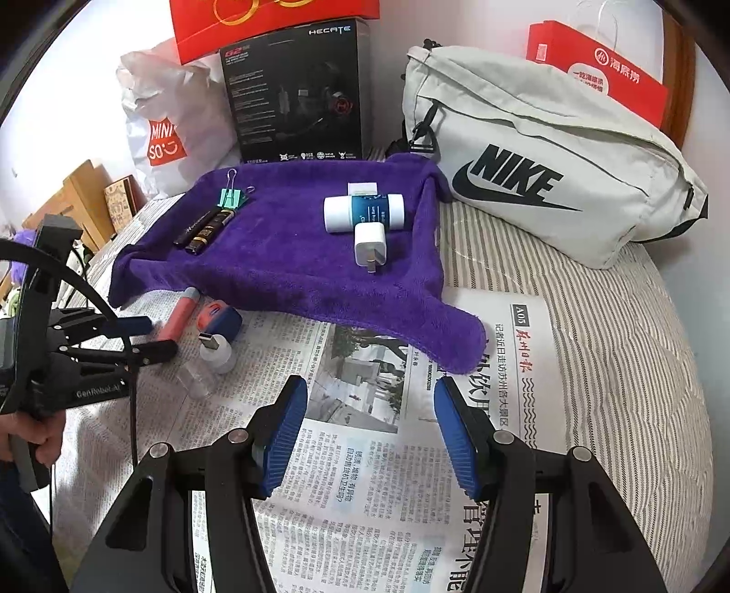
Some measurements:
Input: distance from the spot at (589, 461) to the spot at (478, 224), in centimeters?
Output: The actual distance between the spot at (589, 461) and the spot at (478, 224) is close to 28.1 cm.
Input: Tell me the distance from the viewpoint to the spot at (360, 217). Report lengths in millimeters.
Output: The range from the camera to the spot at (360, 217) is 250 mm.
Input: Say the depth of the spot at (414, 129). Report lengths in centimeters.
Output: The spot at (414, 129) is at a depth of 25.8 cm.
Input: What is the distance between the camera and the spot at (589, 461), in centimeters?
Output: The camera is separated from the spot at (589, 461) by 5.1 cm.
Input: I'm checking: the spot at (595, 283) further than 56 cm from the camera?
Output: No
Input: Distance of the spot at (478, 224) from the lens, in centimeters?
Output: In camera coordinates, the spot at (478, 224) has a depth of 28.9 cm.
